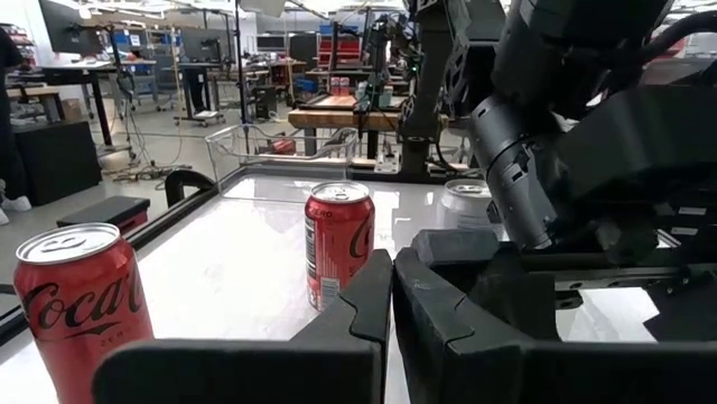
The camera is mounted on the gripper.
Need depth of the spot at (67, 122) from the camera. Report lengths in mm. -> 2954 millimetres
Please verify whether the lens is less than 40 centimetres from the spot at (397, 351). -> Yes
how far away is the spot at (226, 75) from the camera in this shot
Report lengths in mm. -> 4495 millimetres
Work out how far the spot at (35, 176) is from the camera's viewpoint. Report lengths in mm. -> 2785 millimetres
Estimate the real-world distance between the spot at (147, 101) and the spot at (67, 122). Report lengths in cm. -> 162.8 centimetres
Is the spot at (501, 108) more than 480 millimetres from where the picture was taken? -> No
